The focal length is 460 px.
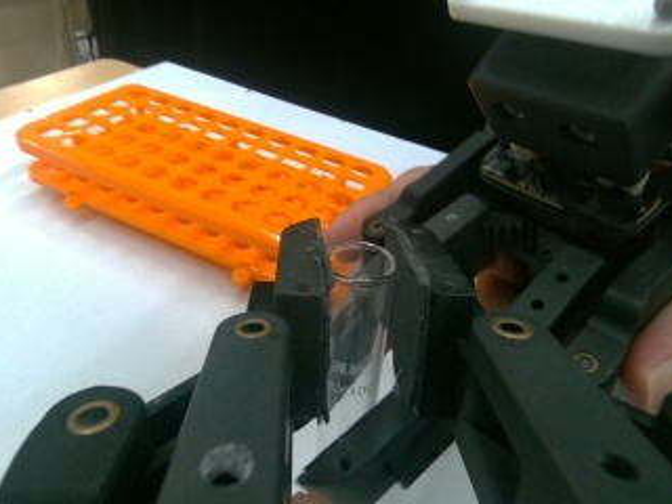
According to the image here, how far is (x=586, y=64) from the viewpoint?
10.4 centimetres

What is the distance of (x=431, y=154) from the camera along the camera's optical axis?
46.2cm

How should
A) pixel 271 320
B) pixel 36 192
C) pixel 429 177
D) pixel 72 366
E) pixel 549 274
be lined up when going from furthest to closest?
pixel 36 192 → pixel 72 366 → pixel 429 177 → pixel 549 274 → pixel 271 320

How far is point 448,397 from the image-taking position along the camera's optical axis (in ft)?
0.277

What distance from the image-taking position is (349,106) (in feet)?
3.731

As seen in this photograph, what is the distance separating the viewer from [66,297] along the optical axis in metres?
0.258

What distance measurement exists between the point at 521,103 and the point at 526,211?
0.033m

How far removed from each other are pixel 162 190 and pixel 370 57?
903mm

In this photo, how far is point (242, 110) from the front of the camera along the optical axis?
0.472 meters

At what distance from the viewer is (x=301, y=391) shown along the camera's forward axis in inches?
3.27

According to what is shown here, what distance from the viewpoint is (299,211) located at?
0.280 meters

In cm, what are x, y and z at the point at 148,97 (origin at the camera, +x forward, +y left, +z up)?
(36.7, 15.6, 12.8)

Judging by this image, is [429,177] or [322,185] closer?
[429,177]

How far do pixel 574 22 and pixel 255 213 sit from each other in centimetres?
20.3

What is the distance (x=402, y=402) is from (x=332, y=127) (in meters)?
0.415

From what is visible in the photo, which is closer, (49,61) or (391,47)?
(391,47)

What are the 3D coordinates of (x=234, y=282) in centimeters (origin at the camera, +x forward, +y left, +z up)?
(29.0, 6.6, -2.0)

